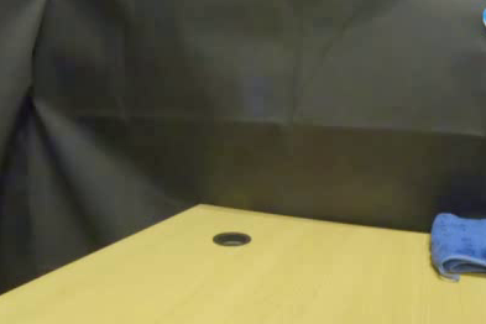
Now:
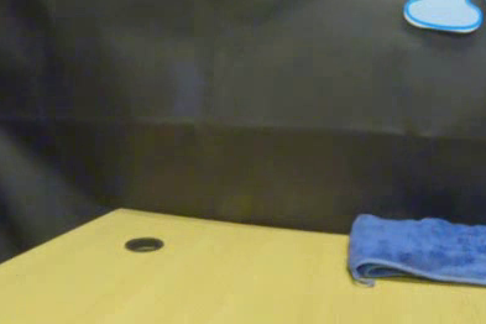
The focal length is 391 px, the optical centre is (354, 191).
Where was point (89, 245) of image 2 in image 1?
[171, 240]
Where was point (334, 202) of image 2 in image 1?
[417, 200]
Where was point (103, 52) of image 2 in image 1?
[186, 52]
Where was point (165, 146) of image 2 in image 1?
[250, 144]
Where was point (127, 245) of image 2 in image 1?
[215, 239]
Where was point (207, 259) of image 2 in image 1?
[292, 254]
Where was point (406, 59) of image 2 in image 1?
[485, 64]
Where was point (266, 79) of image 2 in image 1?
[352, 81]
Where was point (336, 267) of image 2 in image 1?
[421, 263]
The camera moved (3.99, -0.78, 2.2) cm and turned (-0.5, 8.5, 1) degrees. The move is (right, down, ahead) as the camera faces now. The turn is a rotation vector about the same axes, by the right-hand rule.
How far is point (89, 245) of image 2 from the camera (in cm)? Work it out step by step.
In image 1: (171, 240)
Lens distortion: too large to triangulate
Depth by eye ≈ 47.3 cm
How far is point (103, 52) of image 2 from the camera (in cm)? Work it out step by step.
In image 1: (186, 52)
Lens distortion: too large to triangulate
Depth by eye ≈ 52.0 cm
